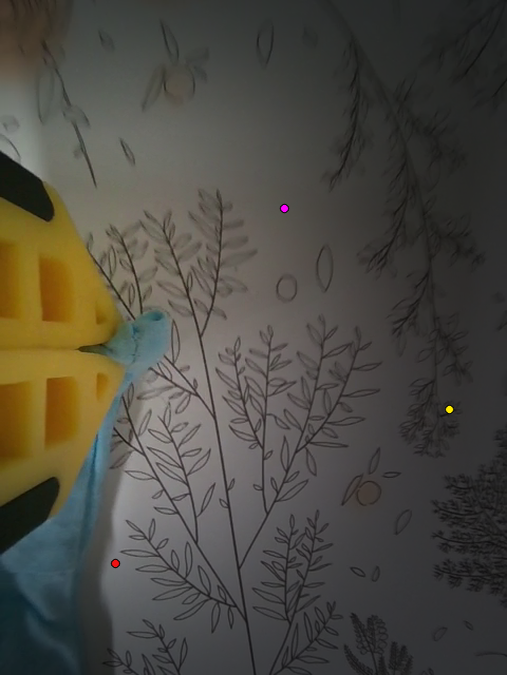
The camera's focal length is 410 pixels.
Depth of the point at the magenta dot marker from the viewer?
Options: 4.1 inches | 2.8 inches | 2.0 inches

4.1 inches

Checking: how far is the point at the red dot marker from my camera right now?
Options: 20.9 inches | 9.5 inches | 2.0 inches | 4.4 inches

4.4 inches

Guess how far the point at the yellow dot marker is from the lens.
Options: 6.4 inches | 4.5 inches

4.5 inches

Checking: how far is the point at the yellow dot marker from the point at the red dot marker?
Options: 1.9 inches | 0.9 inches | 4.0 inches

4.0 inches

